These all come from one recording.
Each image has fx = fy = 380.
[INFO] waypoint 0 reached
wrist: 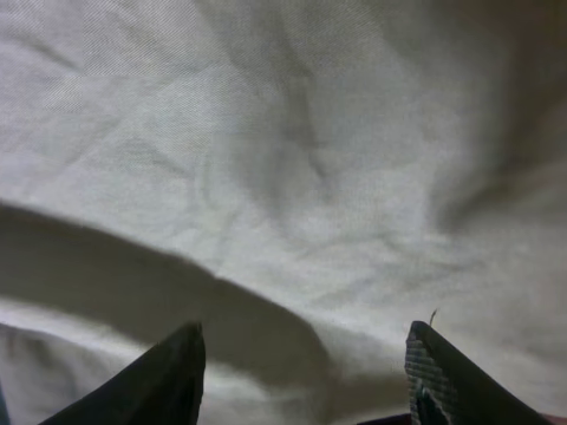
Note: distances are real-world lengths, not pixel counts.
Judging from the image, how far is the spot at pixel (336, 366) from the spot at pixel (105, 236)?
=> 4.1 inches
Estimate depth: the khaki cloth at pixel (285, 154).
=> 4.0 inches
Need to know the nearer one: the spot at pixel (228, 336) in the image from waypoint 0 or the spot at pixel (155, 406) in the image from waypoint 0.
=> The spot at pixel (155, 406) in the image from waypoint 0
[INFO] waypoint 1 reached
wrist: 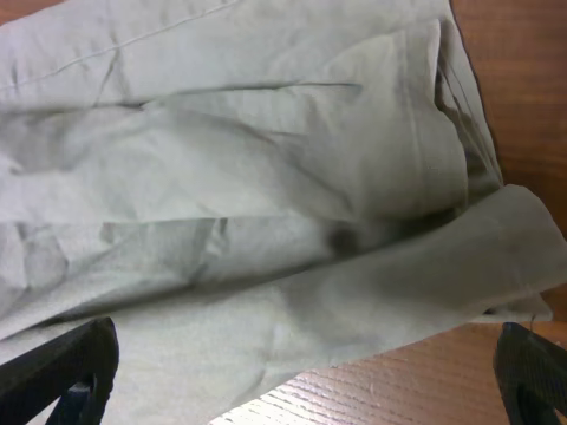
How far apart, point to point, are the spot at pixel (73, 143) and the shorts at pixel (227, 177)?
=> 4.4 inches
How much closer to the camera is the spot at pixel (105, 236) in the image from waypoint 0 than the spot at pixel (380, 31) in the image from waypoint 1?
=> 2.7 inches
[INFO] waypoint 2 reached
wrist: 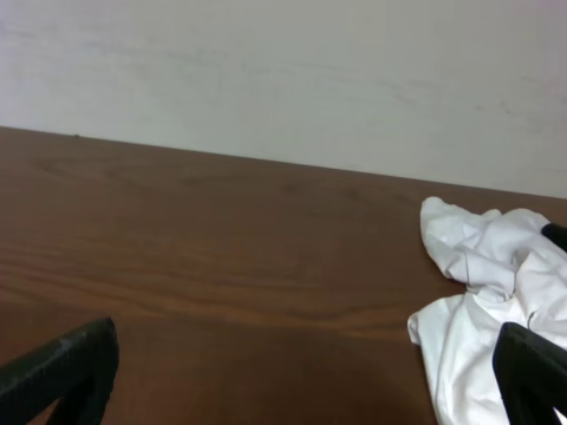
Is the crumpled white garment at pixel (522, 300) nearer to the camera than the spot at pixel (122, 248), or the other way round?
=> The crumpled white garment at pixel (522, 300)
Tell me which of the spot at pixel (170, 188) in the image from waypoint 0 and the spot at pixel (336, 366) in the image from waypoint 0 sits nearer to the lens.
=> The spot at pixel (170, 188) in the image from waypoint 0
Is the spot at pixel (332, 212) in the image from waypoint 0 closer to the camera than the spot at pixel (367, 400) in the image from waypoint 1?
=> Yes
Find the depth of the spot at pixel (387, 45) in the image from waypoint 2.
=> 20.4 inches
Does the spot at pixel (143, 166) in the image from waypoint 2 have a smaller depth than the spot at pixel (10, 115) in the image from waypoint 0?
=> No
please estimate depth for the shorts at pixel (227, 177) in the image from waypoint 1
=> 8.4 inches
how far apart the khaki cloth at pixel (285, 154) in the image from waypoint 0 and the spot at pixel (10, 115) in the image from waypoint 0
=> 3.2 inches
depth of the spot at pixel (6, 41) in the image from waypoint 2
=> 21.7 inches
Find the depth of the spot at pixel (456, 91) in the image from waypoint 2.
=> 21.4 inches
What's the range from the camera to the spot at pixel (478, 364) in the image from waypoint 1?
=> 6.6 inches
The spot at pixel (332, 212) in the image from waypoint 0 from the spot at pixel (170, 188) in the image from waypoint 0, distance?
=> 1.9 inches
